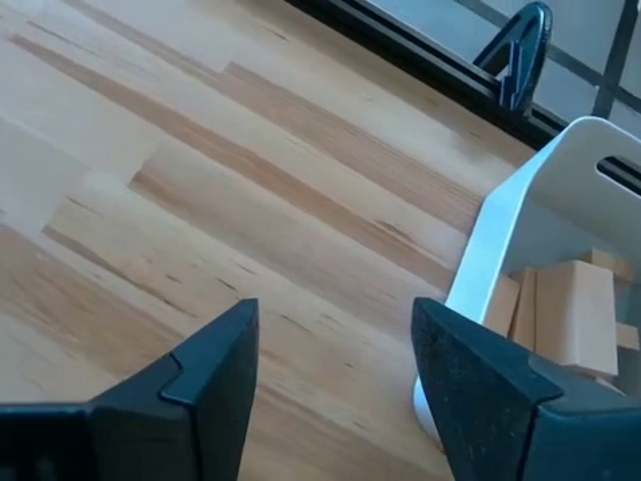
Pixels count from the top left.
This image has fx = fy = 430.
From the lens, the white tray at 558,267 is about 27.8cm away.
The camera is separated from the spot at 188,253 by 25.3cm.
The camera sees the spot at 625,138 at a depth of 25.9cm.
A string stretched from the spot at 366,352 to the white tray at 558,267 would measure 13.2cm.
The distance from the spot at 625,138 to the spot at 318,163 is 18.3cm.
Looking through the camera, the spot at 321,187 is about 29.0cm away.
